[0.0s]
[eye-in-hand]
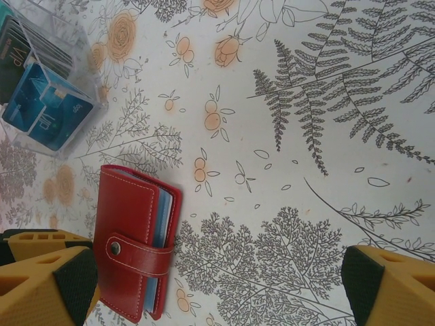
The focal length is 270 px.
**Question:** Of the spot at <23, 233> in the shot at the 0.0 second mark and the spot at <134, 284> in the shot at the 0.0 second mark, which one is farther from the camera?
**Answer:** the spot at <23, 233> in the shot at the 0.0 second mark

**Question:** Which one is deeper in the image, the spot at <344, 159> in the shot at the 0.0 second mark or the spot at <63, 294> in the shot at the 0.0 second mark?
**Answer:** the spot at <344, 159> in the shot at the 0.0 second mark

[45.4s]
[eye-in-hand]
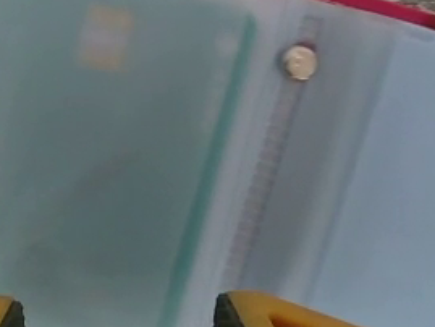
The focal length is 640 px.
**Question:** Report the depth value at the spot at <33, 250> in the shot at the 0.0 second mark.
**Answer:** approx. 0.216 meters

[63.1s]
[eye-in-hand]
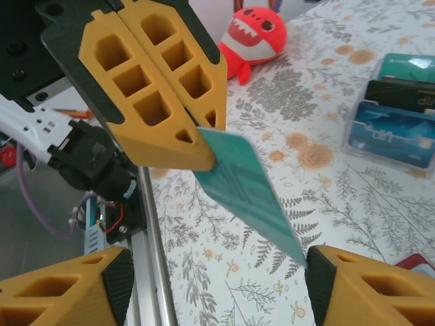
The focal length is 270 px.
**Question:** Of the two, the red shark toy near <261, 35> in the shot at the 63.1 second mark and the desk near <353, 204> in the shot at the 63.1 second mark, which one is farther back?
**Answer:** the red shark toy

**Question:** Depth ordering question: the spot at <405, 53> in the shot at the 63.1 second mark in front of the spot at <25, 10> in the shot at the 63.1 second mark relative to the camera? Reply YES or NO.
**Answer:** NO

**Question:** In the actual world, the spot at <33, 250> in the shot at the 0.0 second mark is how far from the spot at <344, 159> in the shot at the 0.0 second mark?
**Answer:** approx. 0.241 meters

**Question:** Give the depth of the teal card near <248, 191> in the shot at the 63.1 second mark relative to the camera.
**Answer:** approx. 0.097 meters

